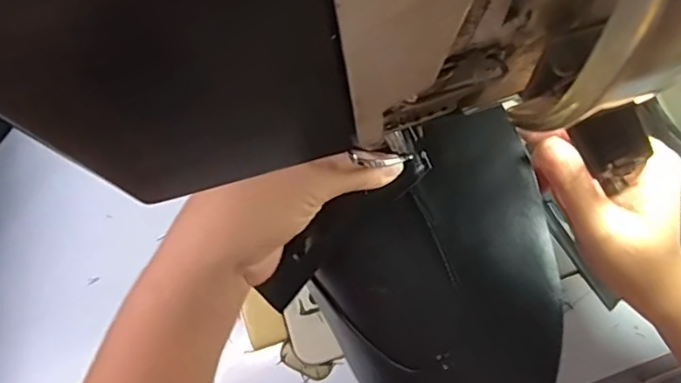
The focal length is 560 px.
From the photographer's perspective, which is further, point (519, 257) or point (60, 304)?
point (60, 304)

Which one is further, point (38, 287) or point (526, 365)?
point (38, 287)

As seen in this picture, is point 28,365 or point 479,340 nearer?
point 479,340

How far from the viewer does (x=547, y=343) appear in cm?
25.5

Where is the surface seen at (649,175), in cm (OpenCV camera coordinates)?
(14.7, -0.8, 25.3)

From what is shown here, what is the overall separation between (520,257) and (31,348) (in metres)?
0.46

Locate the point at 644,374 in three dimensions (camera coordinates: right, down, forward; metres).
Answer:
(0.232, 0.140, 0.405)

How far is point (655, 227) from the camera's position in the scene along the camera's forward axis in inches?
10.08

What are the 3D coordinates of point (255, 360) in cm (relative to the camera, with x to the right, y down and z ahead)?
(-6.3, 13.1, 44.3)

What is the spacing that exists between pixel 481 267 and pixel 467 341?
0.122 feet

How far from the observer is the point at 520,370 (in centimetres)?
25.6

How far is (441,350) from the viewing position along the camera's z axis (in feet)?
0.90

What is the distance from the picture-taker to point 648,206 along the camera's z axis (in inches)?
10.05

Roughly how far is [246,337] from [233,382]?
3.6 centimetres

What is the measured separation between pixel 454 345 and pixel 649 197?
118mm

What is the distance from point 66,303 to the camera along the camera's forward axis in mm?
554

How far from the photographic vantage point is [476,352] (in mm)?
265

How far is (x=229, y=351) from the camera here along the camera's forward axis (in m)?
0.45

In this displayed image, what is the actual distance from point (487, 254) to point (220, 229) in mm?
129

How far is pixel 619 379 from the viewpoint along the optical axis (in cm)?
40.2
